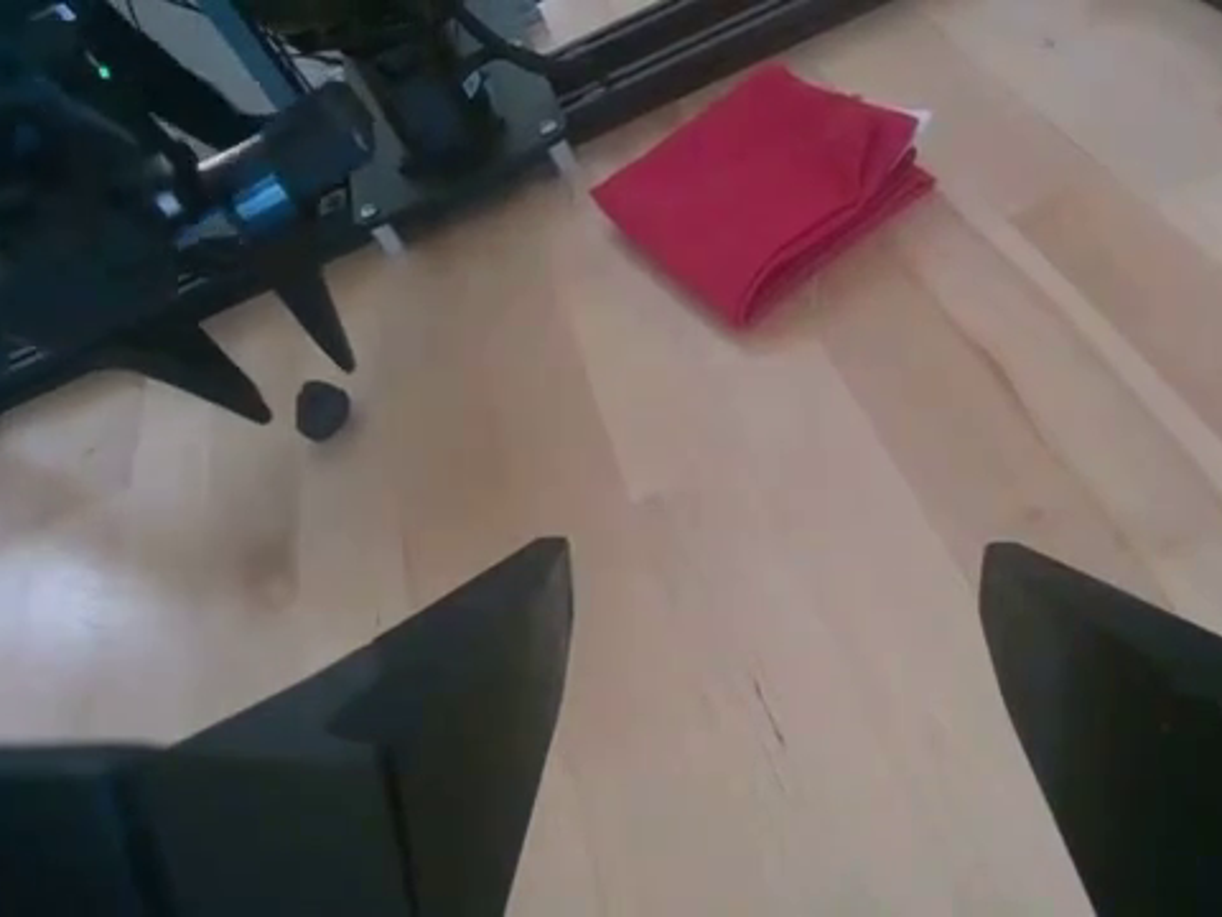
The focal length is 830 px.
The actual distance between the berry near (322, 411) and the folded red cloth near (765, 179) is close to 22.9 centimetres.
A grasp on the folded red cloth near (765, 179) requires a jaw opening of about 11.7 centimetres.
